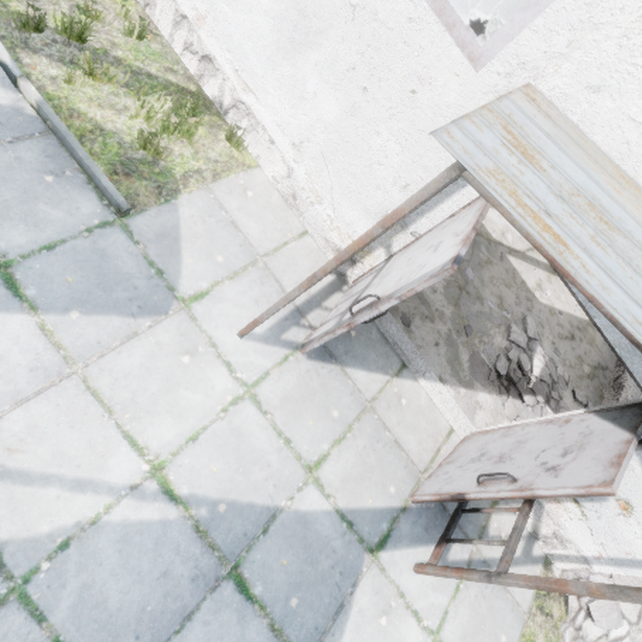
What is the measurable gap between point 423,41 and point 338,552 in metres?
4.53

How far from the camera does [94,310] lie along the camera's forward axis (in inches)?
157

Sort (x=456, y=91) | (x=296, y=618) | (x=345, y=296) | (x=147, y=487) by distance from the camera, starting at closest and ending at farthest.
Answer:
1. (x=456, y=91)
2. (x=147, y=487)
3. (x=296, y=618)
4. (x=345, y=296)

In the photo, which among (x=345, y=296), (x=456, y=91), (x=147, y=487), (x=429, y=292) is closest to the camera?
(x=456, y=91)

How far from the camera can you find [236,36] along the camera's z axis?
14.9 ft

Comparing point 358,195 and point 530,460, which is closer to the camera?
point 530,460

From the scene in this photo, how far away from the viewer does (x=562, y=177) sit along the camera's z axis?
8.07 feet

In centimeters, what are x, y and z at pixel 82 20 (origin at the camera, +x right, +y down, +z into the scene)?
(-253, -323, 475)

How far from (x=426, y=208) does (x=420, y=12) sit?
5.42 ft

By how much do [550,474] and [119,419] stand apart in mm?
3502

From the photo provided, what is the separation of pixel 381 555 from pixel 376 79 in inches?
176

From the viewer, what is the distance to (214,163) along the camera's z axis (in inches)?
199

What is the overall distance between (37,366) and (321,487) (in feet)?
8.61

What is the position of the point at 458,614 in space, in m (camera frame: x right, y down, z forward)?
(1.44, 2.96, 4.88)

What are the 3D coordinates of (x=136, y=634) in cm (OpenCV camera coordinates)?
(-125, 213, 353)

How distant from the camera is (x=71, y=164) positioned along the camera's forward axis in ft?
13.9

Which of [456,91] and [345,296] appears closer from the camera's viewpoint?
[456,91]

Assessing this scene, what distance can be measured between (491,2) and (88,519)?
14.1 meters

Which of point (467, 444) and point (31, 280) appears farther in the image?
point (467, 444)

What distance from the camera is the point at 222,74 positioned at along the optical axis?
4955 millimetres

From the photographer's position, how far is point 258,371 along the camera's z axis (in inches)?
180

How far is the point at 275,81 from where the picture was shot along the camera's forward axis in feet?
14.9

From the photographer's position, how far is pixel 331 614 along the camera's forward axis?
4235 mm
